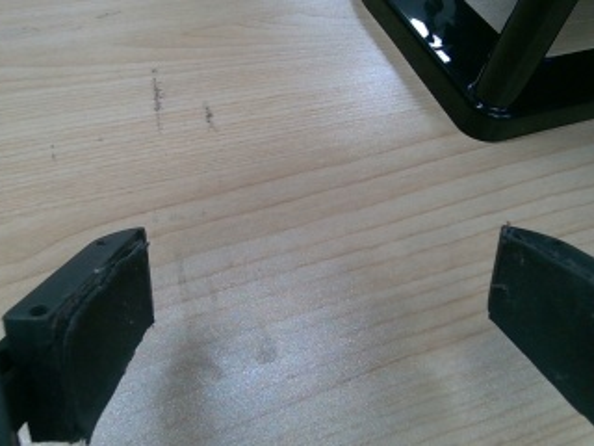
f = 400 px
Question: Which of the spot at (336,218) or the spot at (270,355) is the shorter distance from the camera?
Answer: the spot at (270,355)

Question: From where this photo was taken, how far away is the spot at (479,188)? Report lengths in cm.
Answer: 15.3 centimetres

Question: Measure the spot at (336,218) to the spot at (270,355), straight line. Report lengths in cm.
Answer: 5.3 centimetres

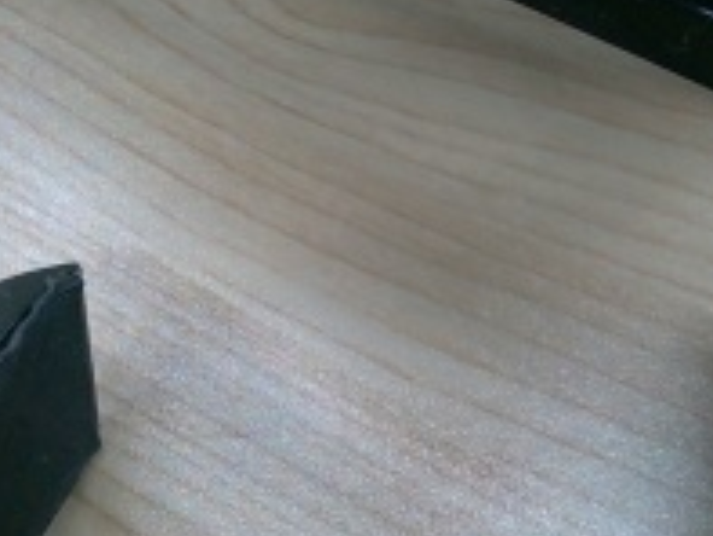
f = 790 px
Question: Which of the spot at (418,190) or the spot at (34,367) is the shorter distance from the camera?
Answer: the spot at (34,367)

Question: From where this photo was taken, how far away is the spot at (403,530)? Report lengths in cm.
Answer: 9.3 centimetres

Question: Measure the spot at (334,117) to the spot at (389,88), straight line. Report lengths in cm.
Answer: 1.0 centimetres

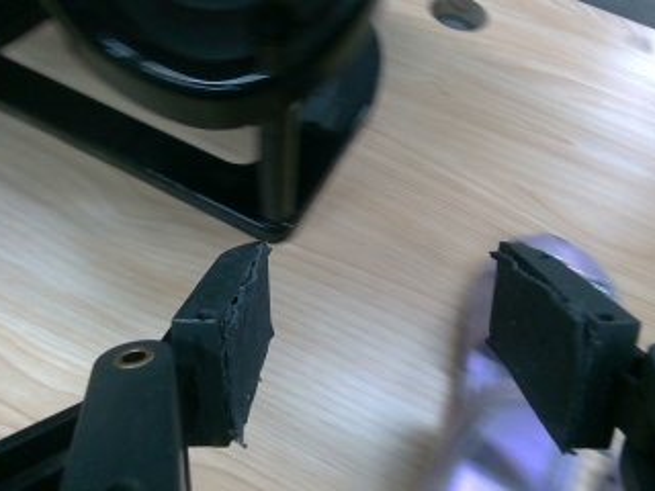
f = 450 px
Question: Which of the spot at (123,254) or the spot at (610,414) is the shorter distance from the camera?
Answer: the spot at (610,414)

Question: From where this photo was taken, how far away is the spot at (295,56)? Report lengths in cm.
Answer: 14.8 centimetres

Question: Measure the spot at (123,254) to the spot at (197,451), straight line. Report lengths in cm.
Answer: 10.2 centimetres

